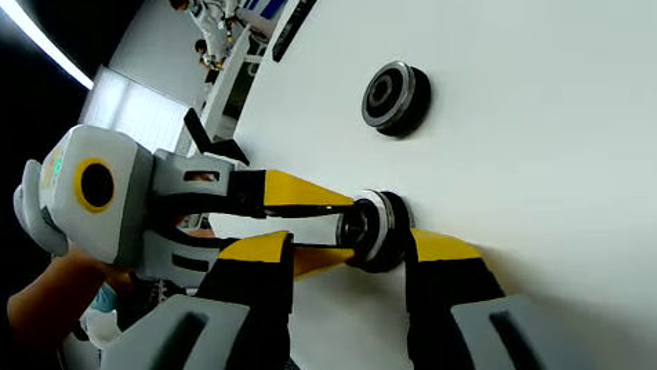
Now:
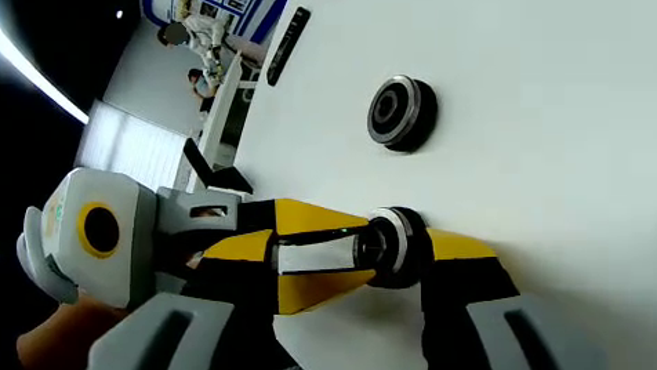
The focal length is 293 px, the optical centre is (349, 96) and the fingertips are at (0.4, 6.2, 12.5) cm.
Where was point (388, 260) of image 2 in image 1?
[368, 242]
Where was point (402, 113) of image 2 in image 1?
[395, 99]
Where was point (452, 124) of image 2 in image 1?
[443, 114]
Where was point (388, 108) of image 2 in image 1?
[382, 92]
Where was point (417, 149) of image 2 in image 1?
[407, 135]
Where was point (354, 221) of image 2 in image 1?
[339, 200]
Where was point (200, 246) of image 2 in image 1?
[192, 209]
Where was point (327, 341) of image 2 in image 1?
[306, 316]
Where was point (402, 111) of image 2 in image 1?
[395, 96]
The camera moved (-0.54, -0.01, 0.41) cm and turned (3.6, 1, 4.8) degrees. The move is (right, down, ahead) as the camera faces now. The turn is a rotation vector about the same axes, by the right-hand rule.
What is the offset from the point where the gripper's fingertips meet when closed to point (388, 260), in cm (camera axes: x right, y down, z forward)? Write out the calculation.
Same point in image 1: (368, 242)
Lens distortion: too large to triangulate
Estimated depth ~ 11.7 cm
Right of the camera ~ 1.8 cm
Down from the camera ~ 7.4 cm
From the fingertips = (right, down, depth) - fingertips = (1.8, 7.4, 11.7) - (0.4, 6.2, 12.5) = (1.4, 1.2, -0.8) cm
Would closing now pinch that exact spot? maybe
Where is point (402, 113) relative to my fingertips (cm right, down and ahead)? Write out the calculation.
Same point in image 1: (395, 99)
Lens distortion: small
Without the rotation = (395, 99) rotated by (-3.6, -1, -4.8) degrees = (391, 114)
Disparity in x = 391 - 402 = -11 px
Pixels from centre = 391 - 349 = 42 px
Depth = (focal length * move right - pixels from centre * move ahead) / disparity = (293 * (-0.54) - 42 * 0.41) / (-11) = (-158.22 - 17.22) / (-11) = -175.44 / (-11) = 15.9 cm
Right of the camera = (x - centre x) * depth / focal length = (402 - 349) * 15.9 / 293 = 2.9 cm
Down from the camera = (y - centre y) * depth / focal length = (113 - 96) * 15.9 / 293 = 0.9 cm
From the fingertips = (right, down, depth) - fingertips = (2.9, 0.9, 15.9) - (0.4, 6.2, 12.5) = (2.5, -5.3, 3.4) cm
Would closing now pinch that exact spot? no
